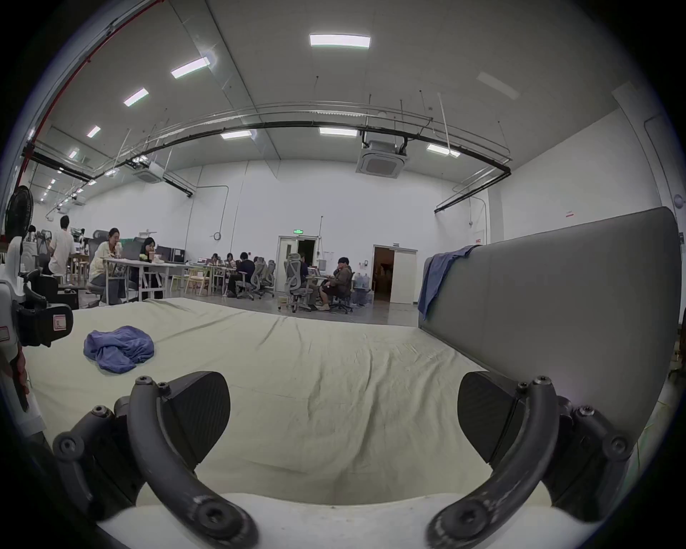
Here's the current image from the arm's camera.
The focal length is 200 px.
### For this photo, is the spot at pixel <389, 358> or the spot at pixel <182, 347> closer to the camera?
spot at pixel <182, 347>

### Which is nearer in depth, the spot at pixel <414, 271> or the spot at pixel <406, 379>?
spot at pixel <406, 379>

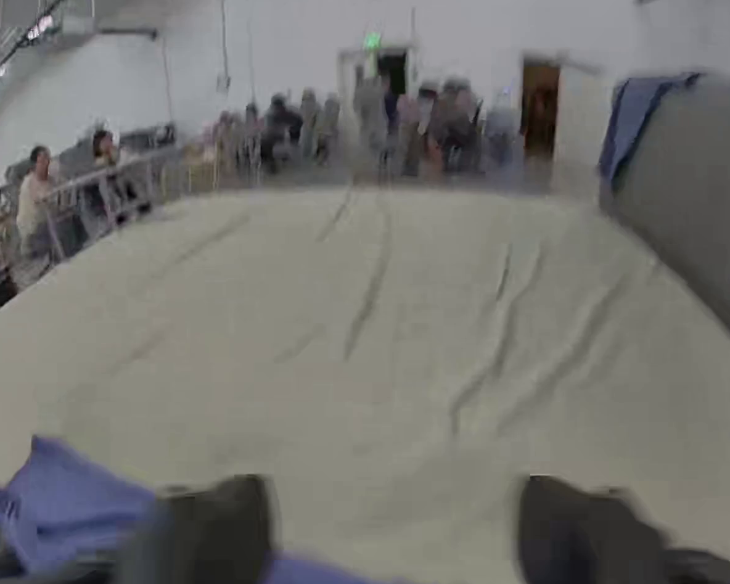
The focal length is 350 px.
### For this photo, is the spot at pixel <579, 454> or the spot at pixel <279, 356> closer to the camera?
spot at pixel <579, 454>

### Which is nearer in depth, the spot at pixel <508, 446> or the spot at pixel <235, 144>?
spot at pixel <508, 446>

